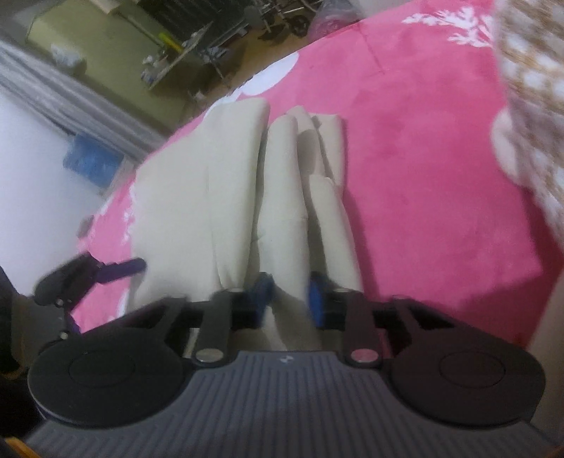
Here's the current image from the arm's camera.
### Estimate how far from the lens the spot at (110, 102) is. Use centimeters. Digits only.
127.4

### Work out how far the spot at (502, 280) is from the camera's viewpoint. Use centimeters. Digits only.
10.2

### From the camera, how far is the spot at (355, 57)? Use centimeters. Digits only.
24.0

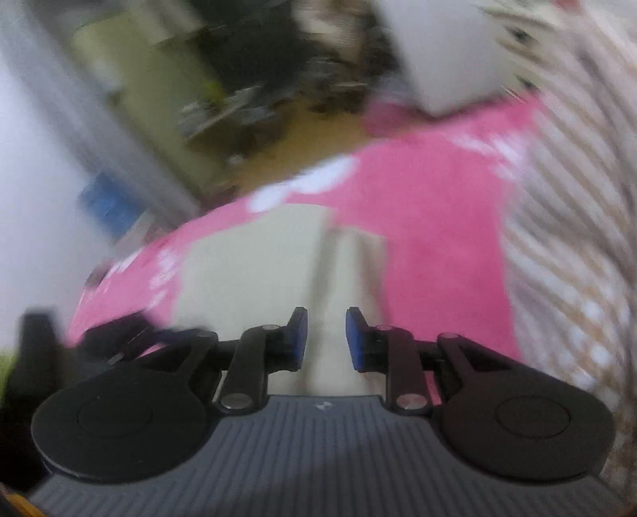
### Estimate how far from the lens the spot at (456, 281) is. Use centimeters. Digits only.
24.0

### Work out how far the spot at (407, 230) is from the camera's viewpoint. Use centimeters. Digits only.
30.3

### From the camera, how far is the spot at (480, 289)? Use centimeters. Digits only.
22.4

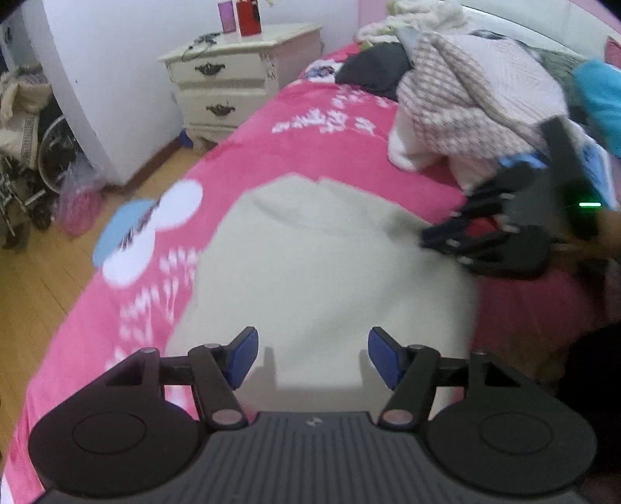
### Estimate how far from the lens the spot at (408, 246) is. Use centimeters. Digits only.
28.7

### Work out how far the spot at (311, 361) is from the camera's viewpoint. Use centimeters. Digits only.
22.2

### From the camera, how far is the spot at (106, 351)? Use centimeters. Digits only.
26.1

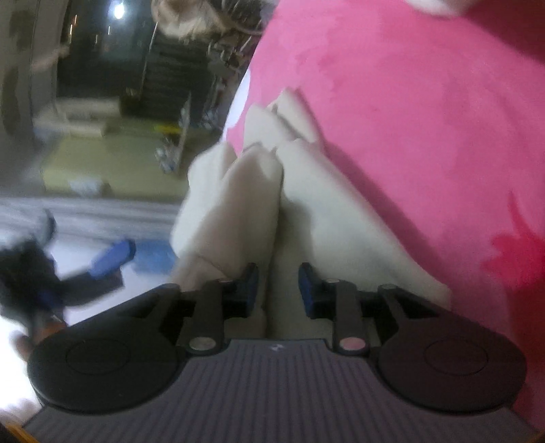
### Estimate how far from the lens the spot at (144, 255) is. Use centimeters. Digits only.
162.3

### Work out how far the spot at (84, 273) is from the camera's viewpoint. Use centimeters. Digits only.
17.2

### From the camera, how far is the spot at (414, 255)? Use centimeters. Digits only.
9.6

